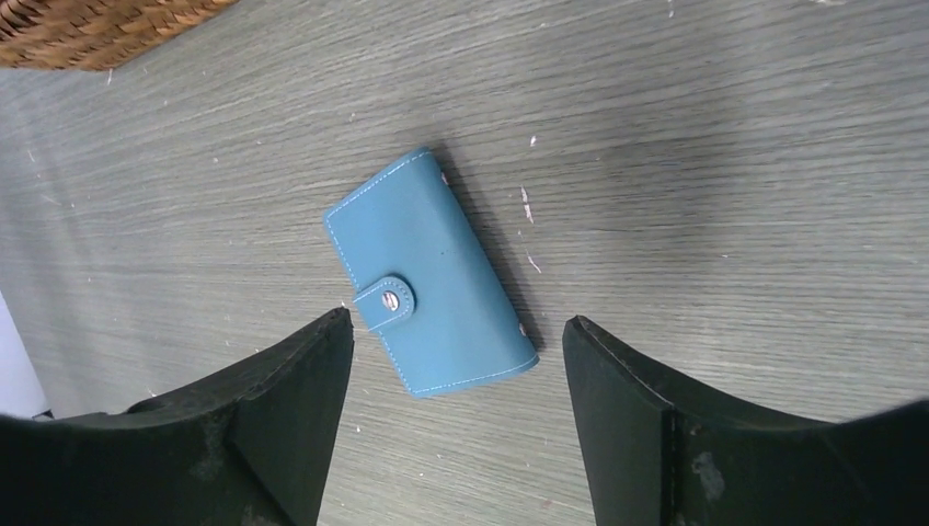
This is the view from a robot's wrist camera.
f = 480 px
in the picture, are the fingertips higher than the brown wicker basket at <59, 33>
No.
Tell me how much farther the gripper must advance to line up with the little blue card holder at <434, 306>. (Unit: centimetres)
4.0cm.
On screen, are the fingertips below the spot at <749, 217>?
Yes.
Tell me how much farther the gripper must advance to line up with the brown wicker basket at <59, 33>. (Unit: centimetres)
15.8cm.
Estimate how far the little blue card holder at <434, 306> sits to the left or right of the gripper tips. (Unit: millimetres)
Left by 12mm.
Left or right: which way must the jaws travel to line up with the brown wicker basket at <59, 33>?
Left.
